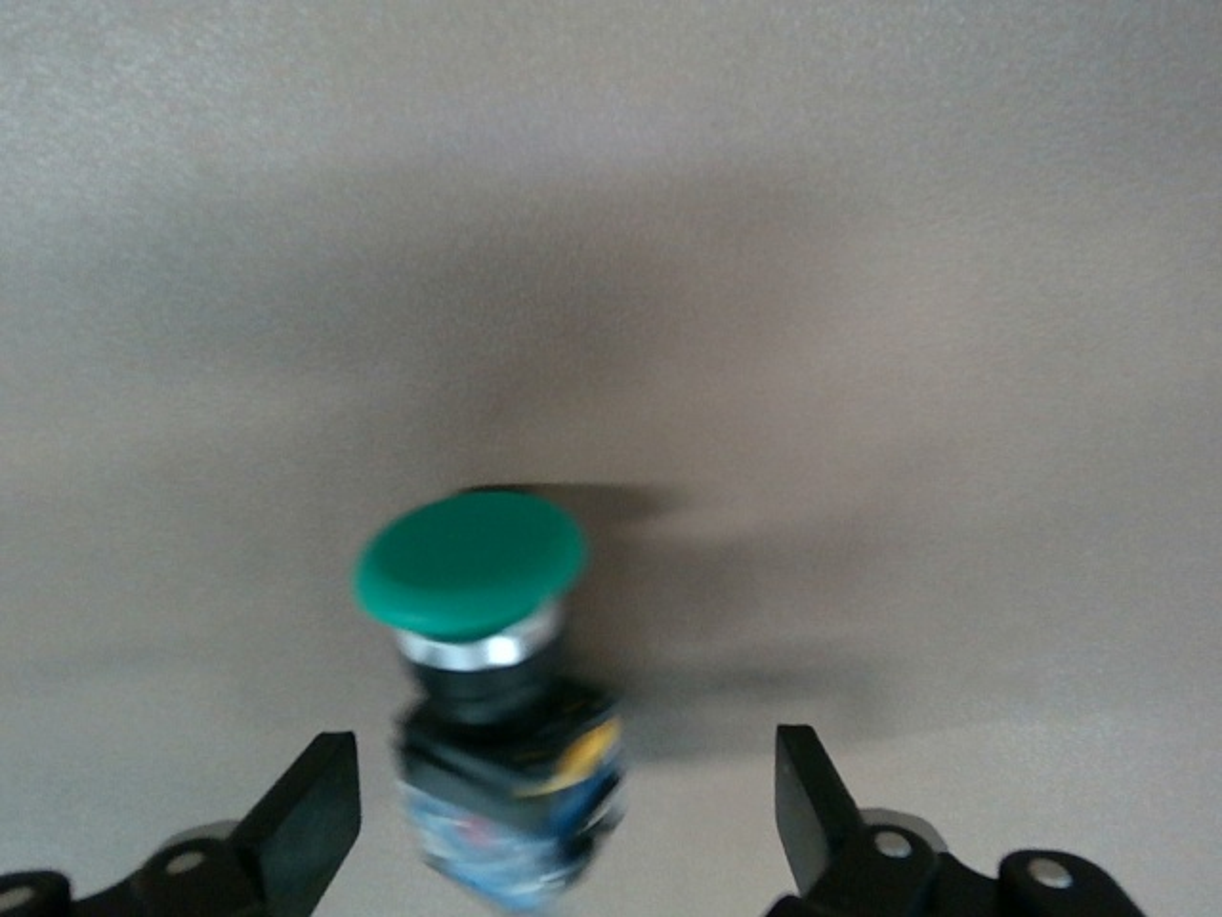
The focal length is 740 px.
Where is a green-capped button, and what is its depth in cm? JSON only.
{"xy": [455, 572], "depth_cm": 11.8}
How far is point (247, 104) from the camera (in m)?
0.113
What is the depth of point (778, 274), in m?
0.118
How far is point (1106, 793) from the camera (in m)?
0.167
